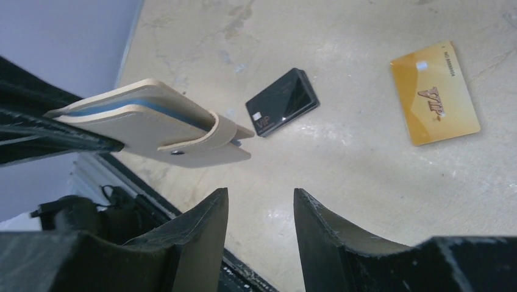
Packing a shelf left to right in the order shown in the photo, does the orange-yellow card located at (434, 92) go in before or after the black card located at (283, 101)?
Answer: After
Turn the photo upside down with a half-turn. Is the black card located at (283, 101) then to the left or right of the orange-yellow card located at (434, 92)?
Answer: Right
Suppose a camera move to centre the holder located at (152, 121) is too large. Which side of centre will the holder located at (152, 121) end up on, right or left?
Answer: Right
